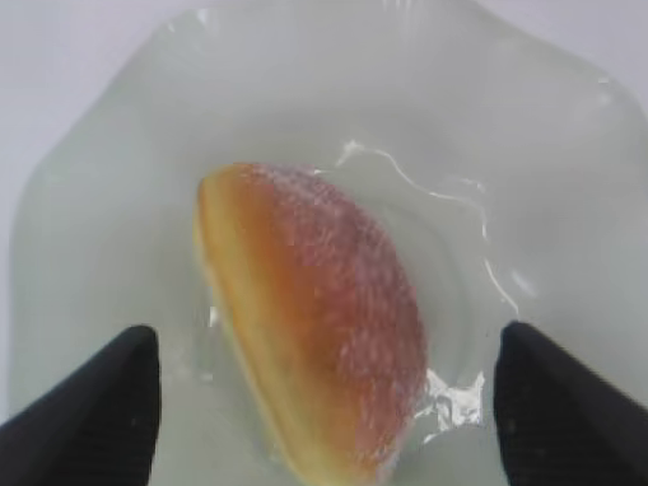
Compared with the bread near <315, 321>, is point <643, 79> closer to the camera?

No.

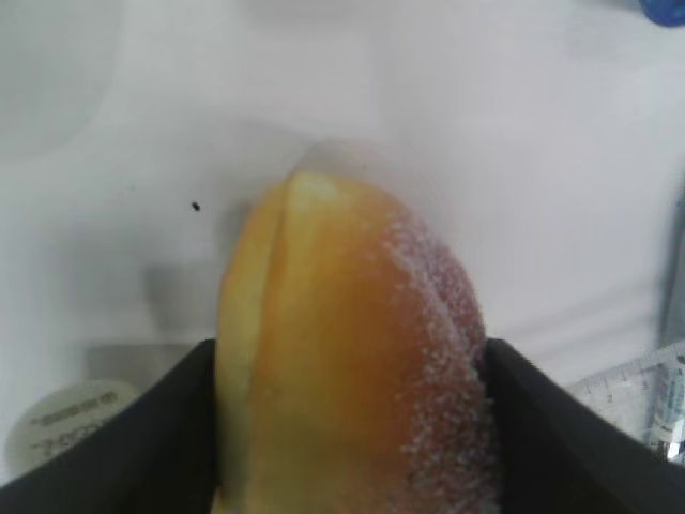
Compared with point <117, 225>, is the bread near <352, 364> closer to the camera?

Yes.

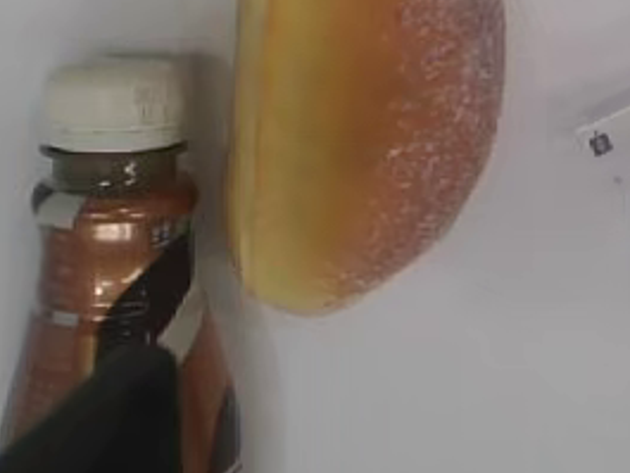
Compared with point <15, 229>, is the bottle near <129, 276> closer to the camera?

Yes.

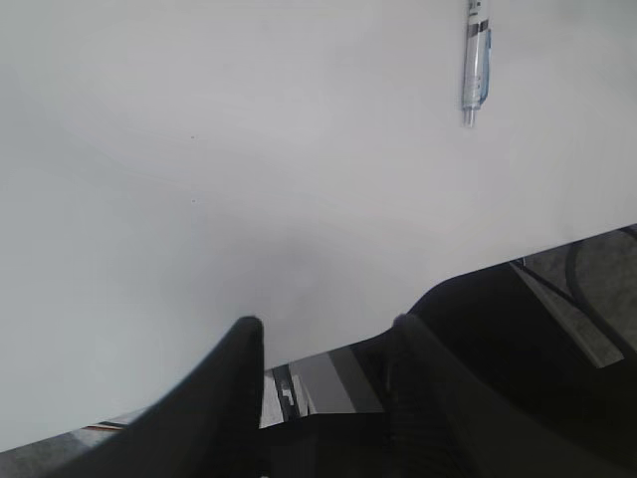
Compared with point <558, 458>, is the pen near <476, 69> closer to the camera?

No.

